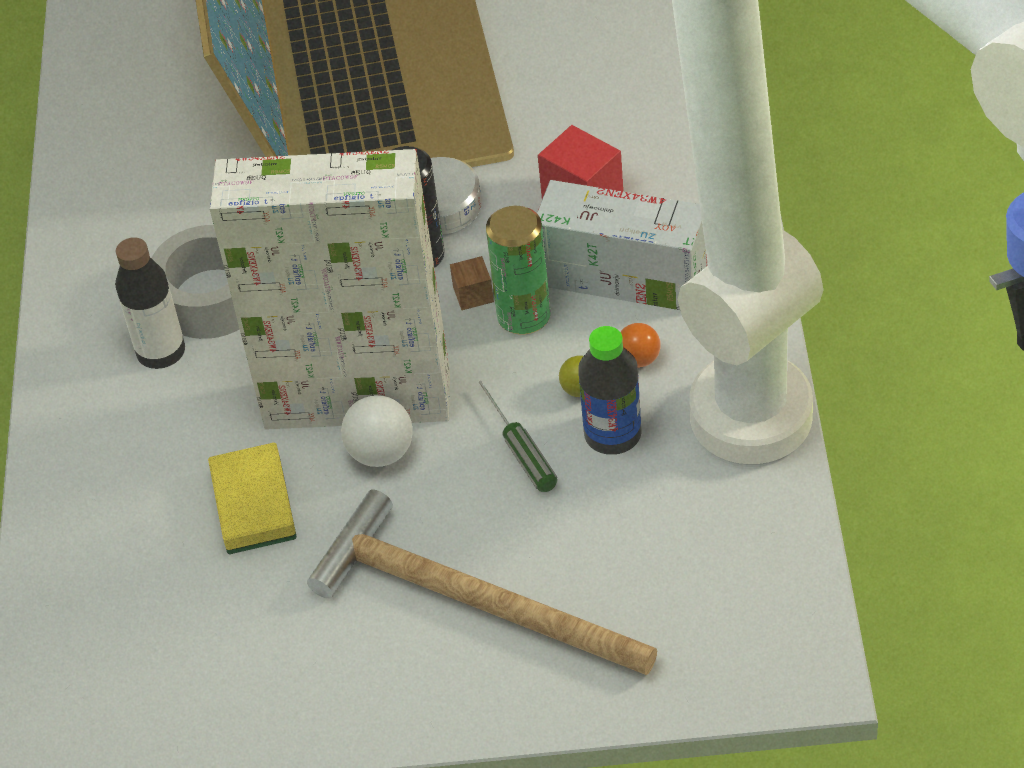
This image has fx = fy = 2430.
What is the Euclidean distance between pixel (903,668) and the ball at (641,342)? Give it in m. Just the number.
0.74
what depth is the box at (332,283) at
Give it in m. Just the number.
2.16
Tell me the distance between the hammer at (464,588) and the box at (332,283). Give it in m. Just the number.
0.30
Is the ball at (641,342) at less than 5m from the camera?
Yes.
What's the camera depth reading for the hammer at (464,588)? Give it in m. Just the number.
2.16
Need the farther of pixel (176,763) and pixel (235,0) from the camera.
pixel (235,0)
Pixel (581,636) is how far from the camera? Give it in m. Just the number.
2.11
